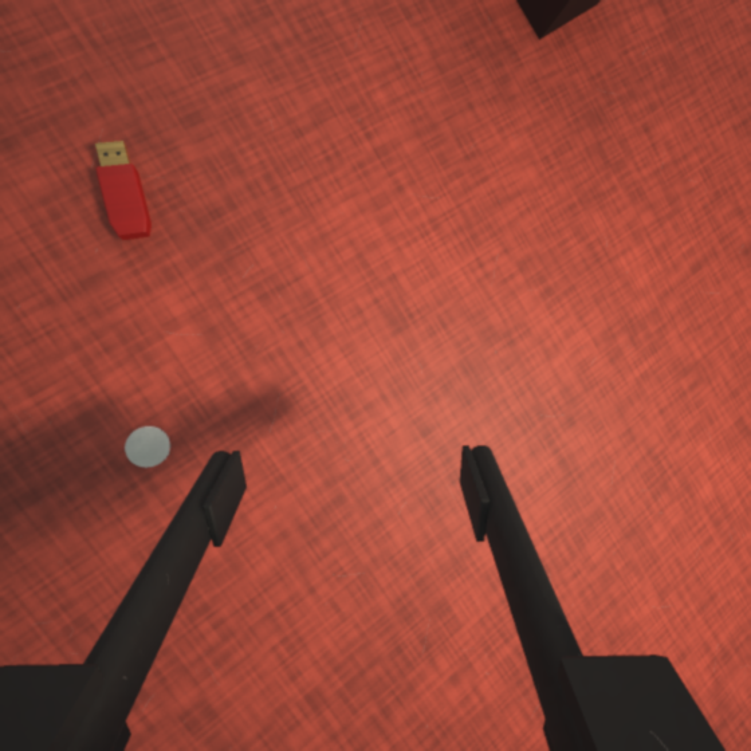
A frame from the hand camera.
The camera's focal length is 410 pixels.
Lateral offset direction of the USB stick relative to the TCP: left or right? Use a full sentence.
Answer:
To center on the USB stick, the arm must translate left.
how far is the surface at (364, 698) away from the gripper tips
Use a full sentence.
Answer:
The surface at (364, 698) is located 16.6 centimetres from the end effector's fingertips.
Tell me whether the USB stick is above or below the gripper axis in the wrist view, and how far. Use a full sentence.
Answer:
In the gripper frame, the vertical correction needed to align with the USB stick is 8.2 centimetres up.
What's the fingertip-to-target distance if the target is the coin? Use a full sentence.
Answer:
Measured from the fingertips, the coin is 11.7 centimetres away.
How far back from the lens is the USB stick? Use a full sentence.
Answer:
As far as I can tell, the USB stick is 18.7 centimetres from the camera.
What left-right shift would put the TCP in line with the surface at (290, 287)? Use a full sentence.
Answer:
The left/right gap between the gripper fingers and the surface at (290, 287) measures 3.7 centimetres to the left.
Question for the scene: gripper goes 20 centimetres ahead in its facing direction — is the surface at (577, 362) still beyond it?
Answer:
No
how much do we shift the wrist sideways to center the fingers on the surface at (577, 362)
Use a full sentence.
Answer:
With respect to the gripper tips, the lateral displacement of the surface at (577, 362) is 13.5 centimetres to the right.
